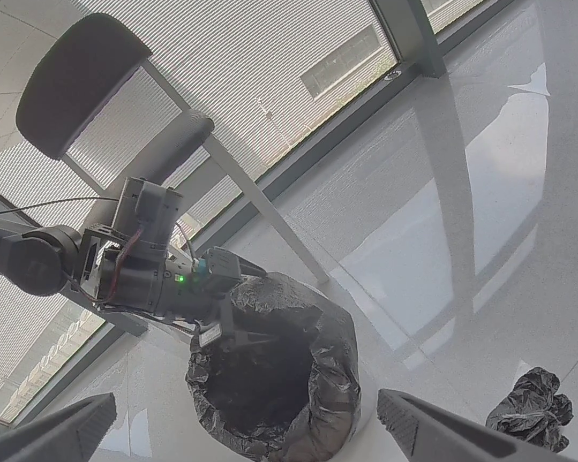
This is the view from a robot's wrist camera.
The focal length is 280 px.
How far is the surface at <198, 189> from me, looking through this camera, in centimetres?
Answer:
The depth is 44.1 centimetres.
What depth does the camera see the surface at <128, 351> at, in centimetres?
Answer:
Approximately 86.5 centimetres.
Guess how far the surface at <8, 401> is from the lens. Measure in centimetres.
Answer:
About 83.2 centimetres.
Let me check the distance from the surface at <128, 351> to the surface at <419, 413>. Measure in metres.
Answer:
Estimated: 1.092 metres.
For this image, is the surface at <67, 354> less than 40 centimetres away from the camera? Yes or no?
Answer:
no
